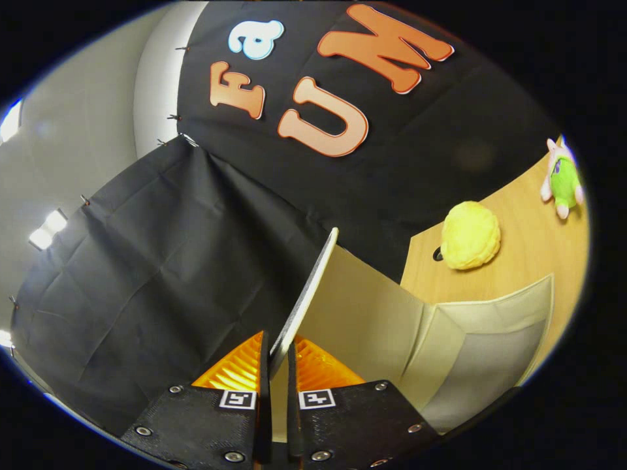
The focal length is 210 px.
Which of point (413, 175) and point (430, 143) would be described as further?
point (413, 175)

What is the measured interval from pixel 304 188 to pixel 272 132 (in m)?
0.321

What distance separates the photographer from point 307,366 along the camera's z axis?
0.280 ft

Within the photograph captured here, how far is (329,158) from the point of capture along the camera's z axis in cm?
77.5

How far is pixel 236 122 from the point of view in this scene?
2.659 ft

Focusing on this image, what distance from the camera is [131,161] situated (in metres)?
2.071

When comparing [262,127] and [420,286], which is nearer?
[420,286]

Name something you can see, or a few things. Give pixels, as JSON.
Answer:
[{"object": "storage box", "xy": [443, 339]}, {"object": "wooden table", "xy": [528, 241]}]

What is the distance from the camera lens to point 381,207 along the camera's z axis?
83.2cm

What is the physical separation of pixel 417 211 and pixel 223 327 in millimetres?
874

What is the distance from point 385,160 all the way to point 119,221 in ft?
3.798

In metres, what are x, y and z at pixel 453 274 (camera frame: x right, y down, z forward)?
(0.376, 0.111, 0.470)

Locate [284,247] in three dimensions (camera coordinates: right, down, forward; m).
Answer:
(-0.123, 0.059, 0.909)

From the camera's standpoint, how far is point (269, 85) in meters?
0.596

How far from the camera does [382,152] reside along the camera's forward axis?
648 millimetres

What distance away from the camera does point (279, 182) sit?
1002 millimetres

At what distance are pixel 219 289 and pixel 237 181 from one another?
604mm
